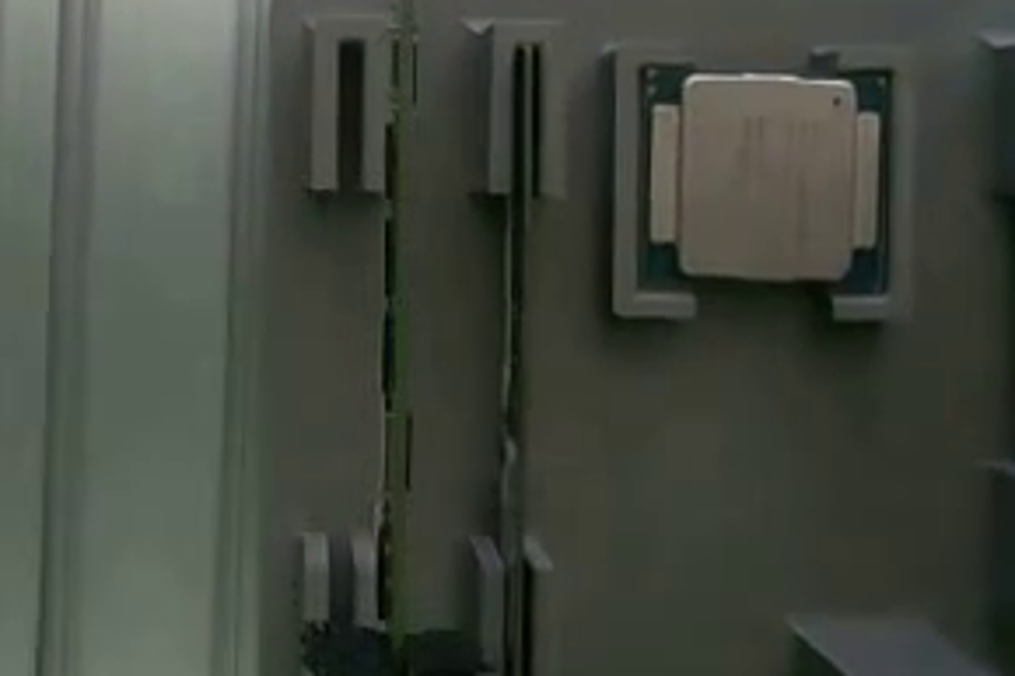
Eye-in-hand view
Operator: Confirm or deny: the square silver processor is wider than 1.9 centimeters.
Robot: Yes
